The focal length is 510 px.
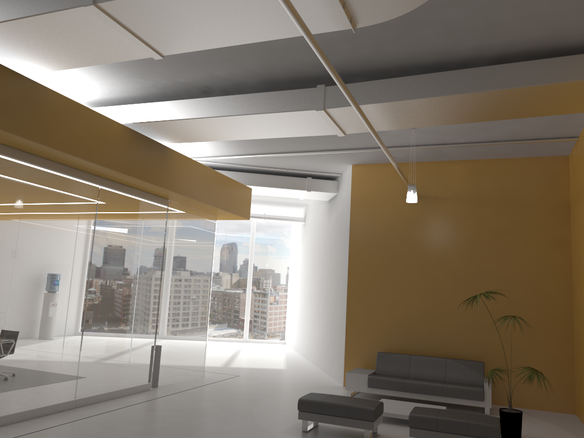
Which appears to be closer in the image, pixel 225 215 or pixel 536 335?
pixel 536 335

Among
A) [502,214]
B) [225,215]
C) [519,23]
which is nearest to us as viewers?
[519,23]

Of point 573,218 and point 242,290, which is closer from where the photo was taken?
point 573,218

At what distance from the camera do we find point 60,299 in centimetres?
679

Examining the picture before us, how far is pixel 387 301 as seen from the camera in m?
9.92

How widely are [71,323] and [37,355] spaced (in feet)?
2.07

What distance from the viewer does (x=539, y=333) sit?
29.2ft

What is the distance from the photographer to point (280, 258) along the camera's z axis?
18.3 meters

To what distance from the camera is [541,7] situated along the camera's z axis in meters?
4.72

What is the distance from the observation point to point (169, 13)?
4468mm

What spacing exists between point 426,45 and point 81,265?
17.6 ft

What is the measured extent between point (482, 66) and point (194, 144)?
5.65 metres

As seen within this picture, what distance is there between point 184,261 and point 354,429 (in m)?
4.46

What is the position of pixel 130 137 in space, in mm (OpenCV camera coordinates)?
(-2347, -1192, 7368)

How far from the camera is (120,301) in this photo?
790 centimetres

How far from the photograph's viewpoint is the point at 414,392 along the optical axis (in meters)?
8.45

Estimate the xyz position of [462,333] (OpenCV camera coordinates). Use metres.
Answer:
(3.15, 2.11, 9.34)

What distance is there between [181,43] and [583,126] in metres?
6.15

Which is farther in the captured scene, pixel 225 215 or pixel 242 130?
pixel 225 215

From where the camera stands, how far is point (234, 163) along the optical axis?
1108 cm

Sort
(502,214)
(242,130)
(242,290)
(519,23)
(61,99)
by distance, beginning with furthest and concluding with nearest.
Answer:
(242,290) → (502,214) → (242,130) → (61,99) → (519,23)

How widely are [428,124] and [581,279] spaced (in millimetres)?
3770

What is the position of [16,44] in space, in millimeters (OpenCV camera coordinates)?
(-2837, -1797, 5215)
